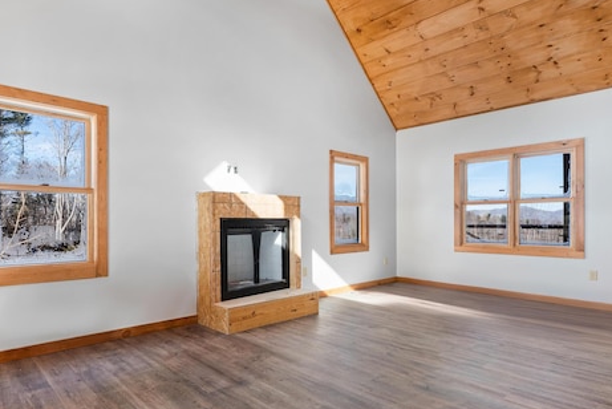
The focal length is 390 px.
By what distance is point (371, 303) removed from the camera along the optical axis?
5021mm

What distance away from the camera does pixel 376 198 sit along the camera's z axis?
646 centimetres

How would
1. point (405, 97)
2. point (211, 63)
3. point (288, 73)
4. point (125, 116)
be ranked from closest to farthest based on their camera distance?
point (125, 116) < point (211, 63) < point (288, 73) < point (405, 97)

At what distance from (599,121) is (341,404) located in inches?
187

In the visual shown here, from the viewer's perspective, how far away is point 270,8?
16.0 ft

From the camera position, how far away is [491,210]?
5.90m

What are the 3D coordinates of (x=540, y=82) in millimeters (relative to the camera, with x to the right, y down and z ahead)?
(2924, -1511, 5152)

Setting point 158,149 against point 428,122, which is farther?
point 428,122

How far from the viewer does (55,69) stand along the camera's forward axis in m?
3.21

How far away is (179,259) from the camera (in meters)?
3.91

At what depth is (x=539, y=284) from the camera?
208 inches

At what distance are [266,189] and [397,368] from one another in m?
2.66

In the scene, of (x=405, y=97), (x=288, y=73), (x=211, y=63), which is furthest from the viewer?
(x=405, y=97)

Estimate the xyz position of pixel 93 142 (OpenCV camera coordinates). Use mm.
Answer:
(-1884, -543, 3419)

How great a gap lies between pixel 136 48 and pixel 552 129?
506cm

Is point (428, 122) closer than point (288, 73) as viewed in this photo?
No

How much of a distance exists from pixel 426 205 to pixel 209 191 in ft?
12.7

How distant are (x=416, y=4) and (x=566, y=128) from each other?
2444mm

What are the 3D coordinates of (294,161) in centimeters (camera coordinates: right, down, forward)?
(-17, -55, 515)

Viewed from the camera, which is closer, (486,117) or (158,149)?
(158,149)

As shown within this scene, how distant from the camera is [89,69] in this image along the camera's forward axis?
3398 millimetres

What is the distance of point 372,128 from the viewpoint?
6.40 m

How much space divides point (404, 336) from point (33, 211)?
3.38 m
